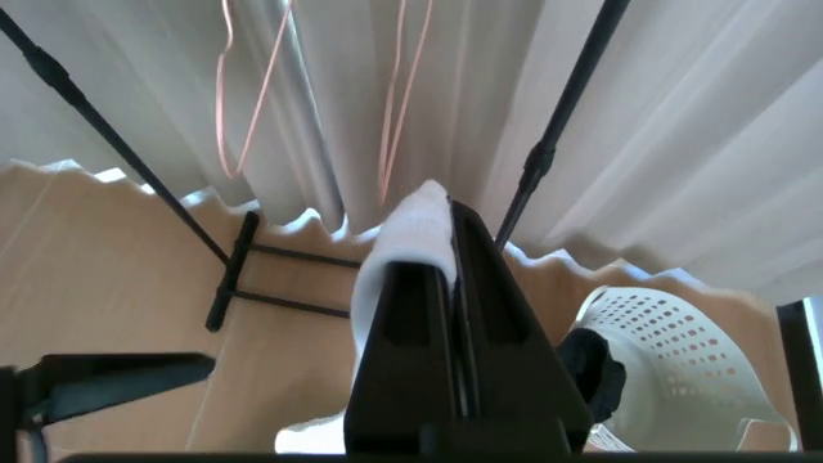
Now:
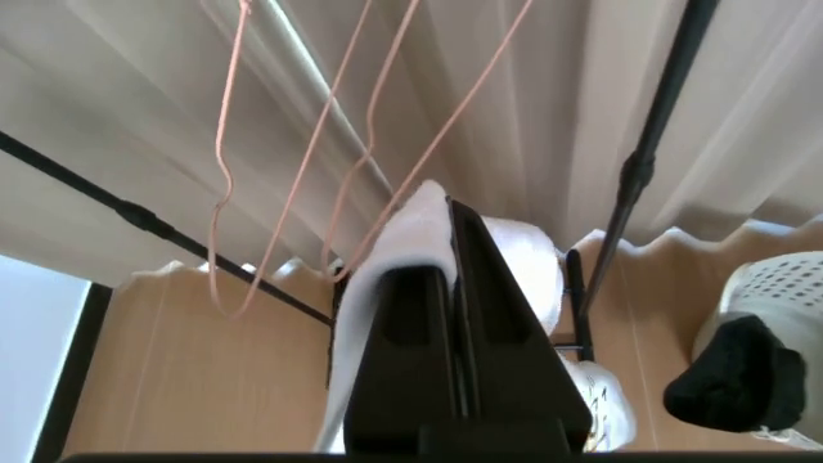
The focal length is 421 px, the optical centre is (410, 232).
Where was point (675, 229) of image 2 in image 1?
[563, 251]
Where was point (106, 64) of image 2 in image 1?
out of view
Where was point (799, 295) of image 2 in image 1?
[638, 329]
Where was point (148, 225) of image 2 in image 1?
[57, 83]
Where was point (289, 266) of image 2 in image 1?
[202, 195]
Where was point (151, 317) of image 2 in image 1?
[22, 209]
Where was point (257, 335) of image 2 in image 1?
[145, 255]
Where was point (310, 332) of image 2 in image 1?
[204, 264]
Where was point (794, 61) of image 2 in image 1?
[678, 122]
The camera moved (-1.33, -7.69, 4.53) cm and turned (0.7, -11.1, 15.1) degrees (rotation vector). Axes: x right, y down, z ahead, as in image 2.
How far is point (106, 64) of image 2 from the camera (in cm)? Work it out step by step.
In image 1: out of view, so can't triangulate
Estimated depth ≈ 64.9 cm
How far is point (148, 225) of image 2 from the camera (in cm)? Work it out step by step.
In image 1: (57, 83)
Lens distortion: small
Corrected for the turn = (57, 83) rotated by (-0.7, 11.1, -15.1) degrees = (157, 182)
Parallax in y = 182 − 225 = -43 px
Pixels from centre = 182 − 232 = -50 px
Depth = (focal length × move down − pixels from centre × move ahead) / parallax = (421 × (-7.69) − (-50) × 4.53) / (-43) = (-3237.49 − (-226.5)) / (-43) = -3010.99 / (-43) = 70.0 cm
